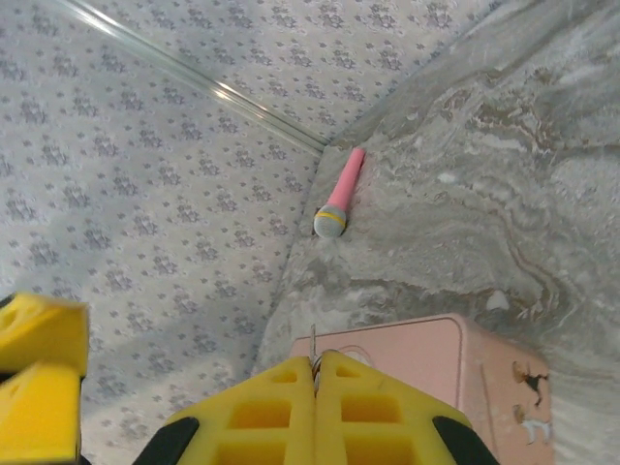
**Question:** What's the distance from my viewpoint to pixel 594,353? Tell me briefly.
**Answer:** 24 centimetres.

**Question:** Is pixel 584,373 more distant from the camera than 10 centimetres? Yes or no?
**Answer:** yes

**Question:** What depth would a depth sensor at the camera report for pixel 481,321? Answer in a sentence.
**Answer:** The depth is 32 centimetres.

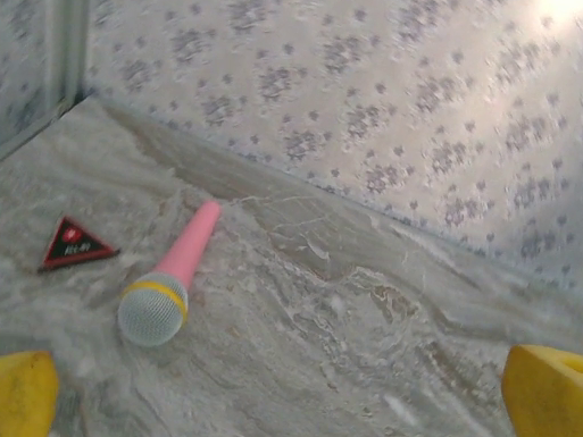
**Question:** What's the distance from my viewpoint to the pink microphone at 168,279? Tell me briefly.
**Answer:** 34 centimetres.

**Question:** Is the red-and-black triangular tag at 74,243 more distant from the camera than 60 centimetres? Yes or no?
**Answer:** no

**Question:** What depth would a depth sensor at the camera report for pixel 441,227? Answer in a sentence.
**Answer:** The depth is 63 centimetres.

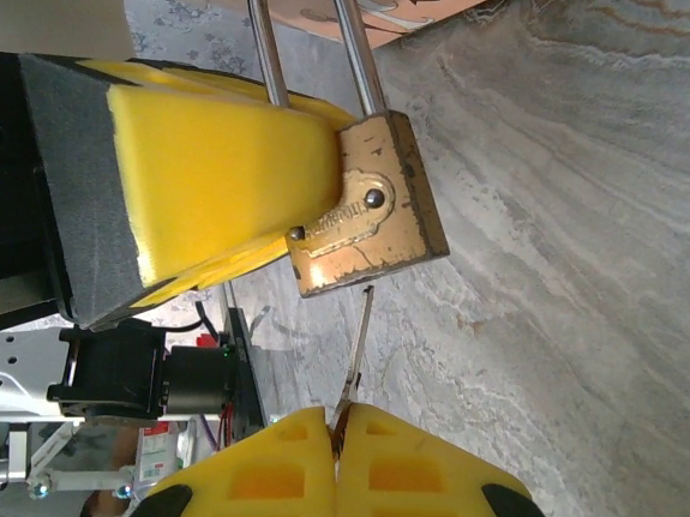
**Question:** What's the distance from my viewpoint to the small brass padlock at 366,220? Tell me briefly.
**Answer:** 8 centimetres.

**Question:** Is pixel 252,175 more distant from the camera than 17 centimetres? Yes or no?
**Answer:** no

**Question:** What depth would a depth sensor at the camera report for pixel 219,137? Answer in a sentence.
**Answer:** The depth is 8 centimetres.

